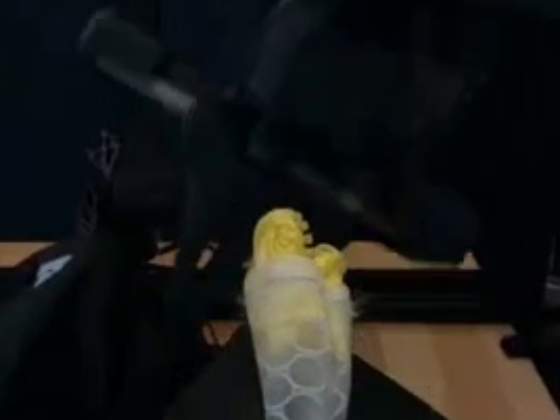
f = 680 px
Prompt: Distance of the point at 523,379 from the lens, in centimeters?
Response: 56.2 cm

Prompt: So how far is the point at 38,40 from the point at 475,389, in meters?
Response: 1.073 m

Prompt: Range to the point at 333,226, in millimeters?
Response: 296 mm

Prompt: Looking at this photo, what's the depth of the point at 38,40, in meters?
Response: 1.283 m

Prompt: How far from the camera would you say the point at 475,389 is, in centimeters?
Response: 54.6 cm

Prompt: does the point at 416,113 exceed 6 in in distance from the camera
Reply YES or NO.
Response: YES

